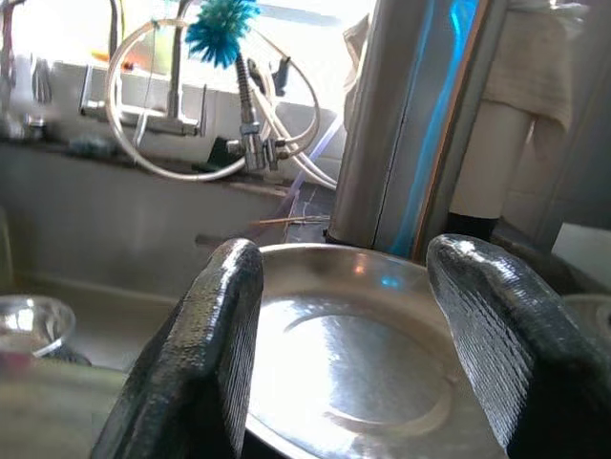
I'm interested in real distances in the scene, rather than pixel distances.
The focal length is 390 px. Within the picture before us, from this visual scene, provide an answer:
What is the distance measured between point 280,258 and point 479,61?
0.755 ft

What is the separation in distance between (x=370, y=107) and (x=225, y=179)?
30.3 cm

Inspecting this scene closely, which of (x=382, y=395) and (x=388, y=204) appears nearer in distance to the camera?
(x=382, y=395)

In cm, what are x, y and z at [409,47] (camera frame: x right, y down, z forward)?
(8.7, -14.9, 31.9)

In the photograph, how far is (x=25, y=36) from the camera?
595mm

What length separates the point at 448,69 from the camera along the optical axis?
31.4 cm

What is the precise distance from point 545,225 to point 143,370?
73.2 cm

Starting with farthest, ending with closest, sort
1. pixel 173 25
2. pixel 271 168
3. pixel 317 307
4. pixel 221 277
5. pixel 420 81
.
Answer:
1. pixel 173 25
2. pixel 271 168
3. pixel 420 81
4. pixel 317 307
5. pixel 221 277

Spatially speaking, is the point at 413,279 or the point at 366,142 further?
the point at 366,142

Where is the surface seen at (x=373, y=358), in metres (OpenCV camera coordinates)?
(0.041, 0.084, 0.232)

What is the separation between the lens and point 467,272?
0.261ft

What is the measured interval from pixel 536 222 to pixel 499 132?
0.270 m

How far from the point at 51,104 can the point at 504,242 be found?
0.737m

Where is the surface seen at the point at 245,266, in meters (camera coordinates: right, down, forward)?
(-0.013, 0.009, 0.082)

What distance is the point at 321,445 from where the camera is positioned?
6.46 inches

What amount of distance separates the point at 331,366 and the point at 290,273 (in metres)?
0.079

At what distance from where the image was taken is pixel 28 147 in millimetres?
585

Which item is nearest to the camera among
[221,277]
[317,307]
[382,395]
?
[221,277]

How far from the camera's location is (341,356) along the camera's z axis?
0.229 m

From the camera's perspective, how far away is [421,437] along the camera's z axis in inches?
6.93

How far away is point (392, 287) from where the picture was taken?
0.925 feet

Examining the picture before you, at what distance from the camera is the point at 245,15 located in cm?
41.3
